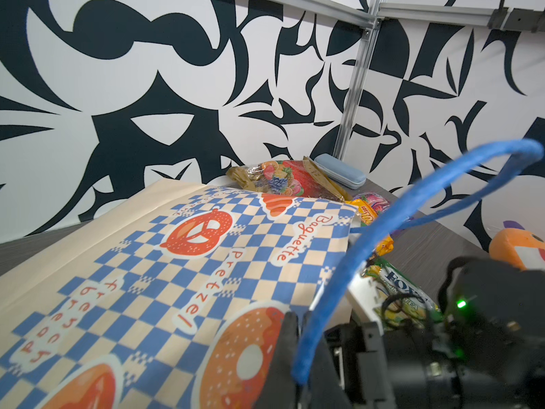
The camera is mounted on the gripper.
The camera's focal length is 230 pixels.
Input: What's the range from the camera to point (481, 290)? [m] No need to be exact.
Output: about 0.14 metres
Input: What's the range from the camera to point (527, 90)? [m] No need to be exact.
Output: about 0.43 metres
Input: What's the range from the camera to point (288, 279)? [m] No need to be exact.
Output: about 0.13 metres
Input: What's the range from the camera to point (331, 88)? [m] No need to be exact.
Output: about 0.71 metres
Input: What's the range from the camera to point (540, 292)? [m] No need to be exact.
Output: about 0.13 metres
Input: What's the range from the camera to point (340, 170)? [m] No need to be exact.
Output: about 0.68 metres
